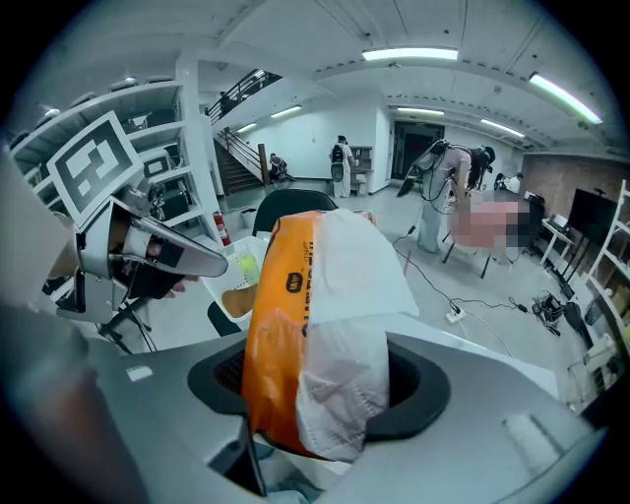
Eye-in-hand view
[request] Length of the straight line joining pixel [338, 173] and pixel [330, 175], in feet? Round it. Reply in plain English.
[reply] Pixel [338, 173] and pixel [330, 175] are 4ft apart.
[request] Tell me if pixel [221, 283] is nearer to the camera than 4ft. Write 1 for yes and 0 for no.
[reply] 1
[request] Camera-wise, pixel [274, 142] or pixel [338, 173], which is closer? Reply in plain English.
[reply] For pixel [274, 142] versus pixel [338, 173], closer to the camera is pixel [338, 173].
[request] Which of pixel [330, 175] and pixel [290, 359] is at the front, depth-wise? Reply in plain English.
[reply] For pixel [330, 175] versus pixel [290, 359], closer to the camera is pixel [290, 359].
